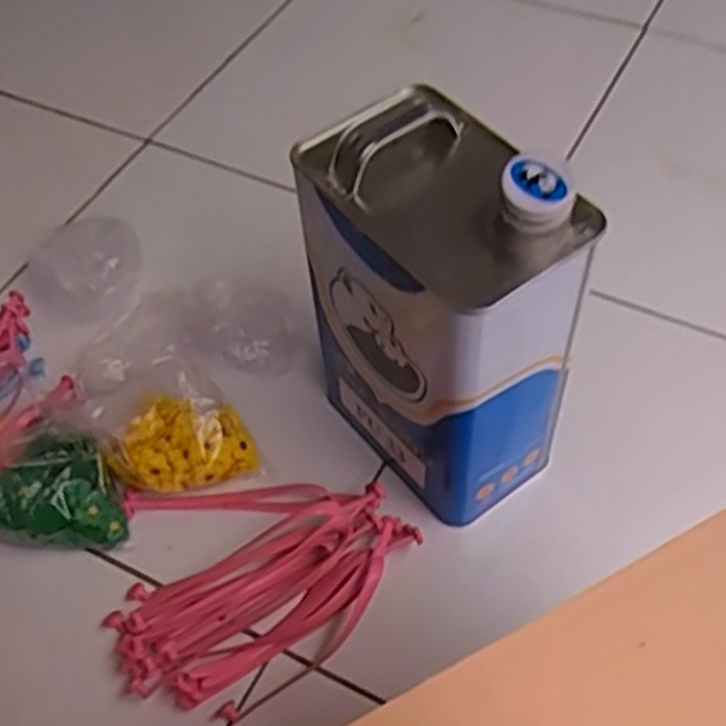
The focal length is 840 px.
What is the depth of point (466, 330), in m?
0.50
